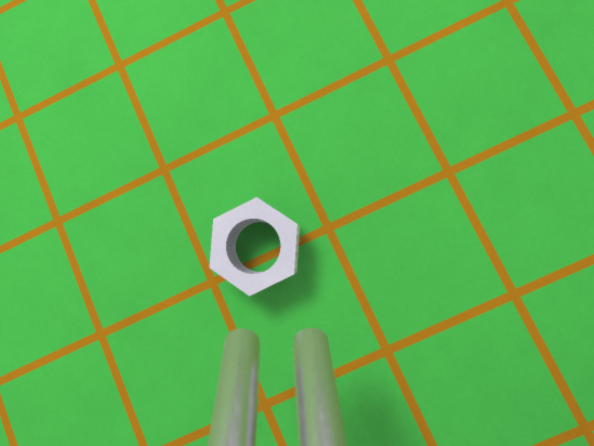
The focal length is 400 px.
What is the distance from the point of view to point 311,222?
0.539 ft

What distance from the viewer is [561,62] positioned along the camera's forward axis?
163 millimetres

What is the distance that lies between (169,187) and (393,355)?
0.377 ft

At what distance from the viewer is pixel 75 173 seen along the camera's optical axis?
0.565 ft

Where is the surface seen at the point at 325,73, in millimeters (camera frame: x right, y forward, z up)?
(12, 169, 64)

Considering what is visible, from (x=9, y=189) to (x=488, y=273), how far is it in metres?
0.208

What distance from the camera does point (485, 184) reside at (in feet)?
0.530

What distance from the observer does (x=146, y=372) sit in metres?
0.164

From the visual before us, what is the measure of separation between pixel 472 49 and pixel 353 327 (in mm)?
124

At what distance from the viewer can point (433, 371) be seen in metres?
0.157

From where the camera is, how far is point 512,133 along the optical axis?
0.162 m

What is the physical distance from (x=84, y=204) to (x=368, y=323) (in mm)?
131

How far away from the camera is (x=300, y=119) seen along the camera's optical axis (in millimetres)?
168

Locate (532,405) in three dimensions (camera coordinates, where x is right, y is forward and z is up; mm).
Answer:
(88, 154, -68)
